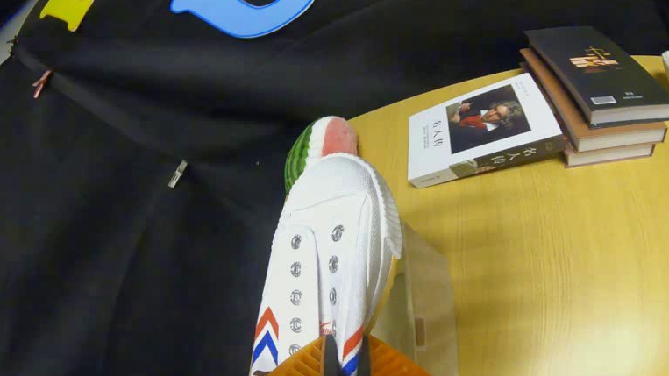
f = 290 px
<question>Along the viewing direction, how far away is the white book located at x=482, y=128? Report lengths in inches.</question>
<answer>16.5 inches</answer>
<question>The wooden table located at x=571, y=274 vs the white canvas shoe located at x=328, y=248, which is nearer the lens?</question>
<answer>the white canvas shoe</answer>
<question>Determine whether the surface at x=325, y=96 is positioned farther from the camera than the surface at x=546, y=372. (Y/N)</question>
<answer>Y</answer>
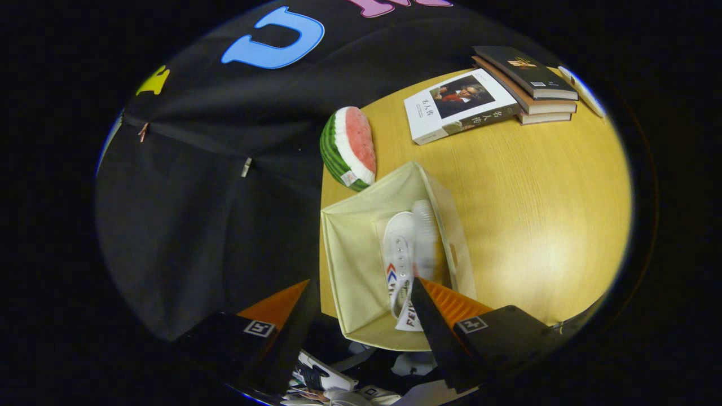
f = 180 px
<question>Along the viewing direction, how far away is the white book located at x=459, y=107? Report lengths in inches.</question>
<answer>12.2 inches</answer>
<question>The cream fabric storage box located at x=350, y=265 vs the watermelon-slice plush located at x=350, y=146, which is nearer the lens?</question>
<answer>the cream fabric storage box</answer>
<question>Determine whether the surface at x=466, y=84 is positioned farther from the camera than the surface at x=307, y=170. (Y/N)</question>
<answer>N</answer>
